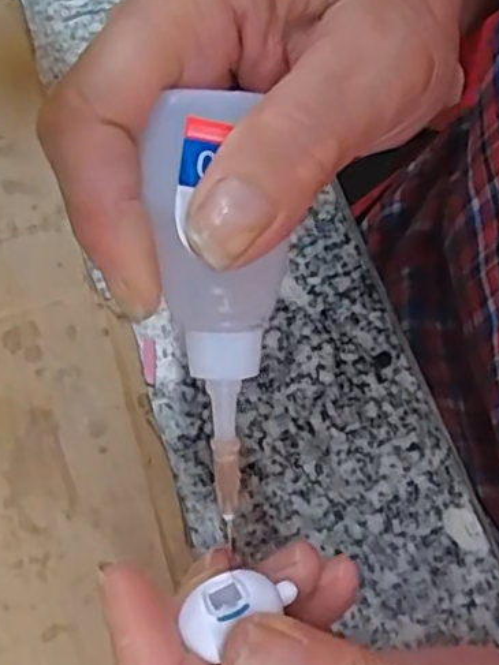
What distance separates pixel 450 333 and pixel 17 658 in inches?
8.45

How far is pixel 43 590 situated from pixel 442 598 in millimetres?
128

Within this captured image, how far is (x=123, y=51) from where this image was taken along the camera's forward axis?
5.98 inches

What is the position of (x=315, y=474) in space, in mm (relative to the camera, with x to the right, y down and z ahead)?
(22, 49, 264)

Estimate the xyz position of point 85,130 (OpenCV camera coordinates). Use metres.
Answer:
(-0.032, -0.040, 0.148)

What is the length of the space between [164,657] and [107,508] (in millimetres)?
99

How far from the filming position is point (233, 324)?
16.4 centimetres

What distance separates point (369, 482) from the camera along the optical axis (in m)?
0.263

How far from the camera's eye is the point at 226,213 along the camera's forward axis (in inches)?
5.90

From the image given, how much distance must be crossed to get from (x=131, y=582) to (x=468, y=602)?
130mm

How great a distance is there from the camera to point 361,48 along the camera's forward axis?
0.159 m

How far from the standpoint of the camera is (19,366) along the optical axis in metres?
0.274

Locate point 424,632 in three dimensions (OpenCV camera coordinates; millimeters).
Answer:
(55, 95, 244)

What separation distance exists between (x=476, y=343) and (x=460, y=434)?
54mm

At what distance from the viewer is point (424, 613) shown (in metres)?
0.247

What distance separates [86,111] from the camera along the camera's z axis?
0.485ft

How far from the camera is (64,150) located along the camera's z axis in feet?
0.493
